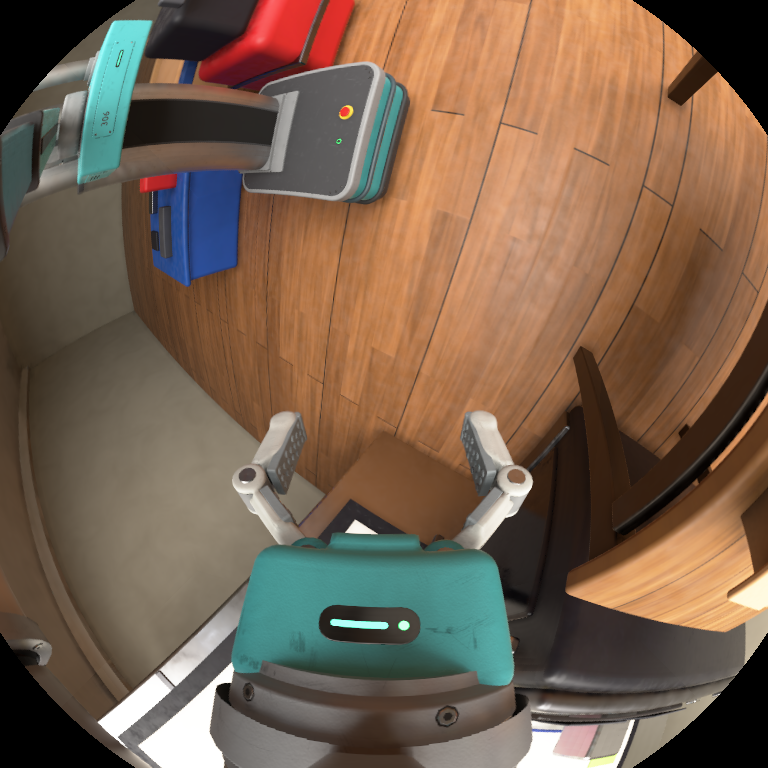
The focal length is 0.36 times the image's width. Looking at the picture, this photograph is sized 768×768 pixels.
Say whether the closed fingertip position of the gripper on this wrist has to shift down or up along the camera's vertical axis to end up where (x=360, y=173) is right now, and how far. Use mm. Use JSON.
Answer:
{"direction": "up", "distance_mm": 616}

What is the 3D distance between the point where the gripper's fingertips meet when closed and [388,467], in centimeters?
118.0

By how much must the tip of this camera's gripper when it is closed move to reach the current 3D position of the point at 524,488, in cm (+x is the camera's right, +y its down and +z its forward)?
(4.6, 1.6, -4.2)

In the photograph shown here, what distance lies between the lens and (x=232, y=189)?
1067mm

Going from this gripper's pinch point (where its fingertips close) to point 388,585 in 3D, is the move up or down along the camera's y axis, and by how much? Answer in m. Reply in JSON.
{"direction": "down", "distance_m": 0.023}

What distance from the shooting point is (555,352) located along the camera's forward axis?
815 millimetres

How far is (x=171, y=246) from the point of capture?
1.071 meters

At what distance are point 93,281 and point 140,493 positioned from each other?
4.010 metres

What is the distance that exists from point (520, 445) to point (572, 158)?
3.580ft

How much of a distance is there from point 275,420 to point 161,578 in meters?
2.433

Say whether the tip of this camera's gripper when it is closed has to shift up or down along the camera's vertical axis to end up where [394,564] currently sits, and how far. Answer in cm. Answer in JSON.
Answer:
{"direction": "down", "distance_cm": 2.0}

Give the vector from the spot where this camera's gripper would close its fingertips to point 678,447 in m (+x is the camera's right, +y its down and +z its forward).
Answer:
(0.343, 0.056, 0.063)

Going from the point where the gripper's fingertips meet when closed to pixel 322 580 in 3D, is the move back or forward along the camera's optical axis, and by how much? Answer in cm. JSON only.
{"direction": "back", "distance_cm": 7.3}

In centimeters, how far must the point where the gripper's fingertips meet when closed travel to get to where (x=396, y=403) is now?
118.2

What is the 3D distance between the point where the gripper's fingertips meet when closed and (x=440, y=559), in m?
0.073

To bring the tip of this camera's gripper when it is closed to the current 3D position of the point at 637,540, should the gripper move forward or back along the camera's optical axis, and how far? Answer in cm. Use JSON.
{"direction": "forward", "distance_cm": 5.4}

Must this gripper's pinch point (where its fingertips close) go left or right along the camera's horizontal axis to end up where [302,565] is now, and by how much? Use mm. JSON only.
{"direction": "left", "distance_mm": 17}

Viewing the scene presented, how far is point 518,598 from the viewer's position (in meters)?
0.446

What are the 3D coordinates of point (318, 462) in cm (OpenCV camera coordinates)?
(-49.5, 59.3, 198.6)

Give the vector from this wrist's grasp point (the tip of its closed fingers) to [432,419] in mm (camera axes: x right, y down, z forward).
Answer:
(221, 143, 1113)
